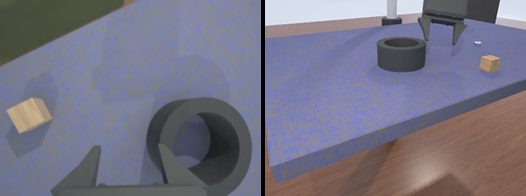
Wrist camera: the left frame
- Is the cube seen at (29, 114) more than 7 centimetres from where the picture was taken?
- Yes.
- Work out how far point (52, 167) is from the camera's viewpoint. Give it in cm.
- 18.4 centimetres.
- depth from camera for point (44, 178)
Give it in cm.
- 18.2 centimetres.
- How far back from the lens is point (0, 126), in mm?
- 178 millimetres.
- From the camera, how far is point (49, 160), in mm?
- 184 millimetres.
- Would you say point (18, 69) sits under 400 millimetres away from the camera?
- Yes.
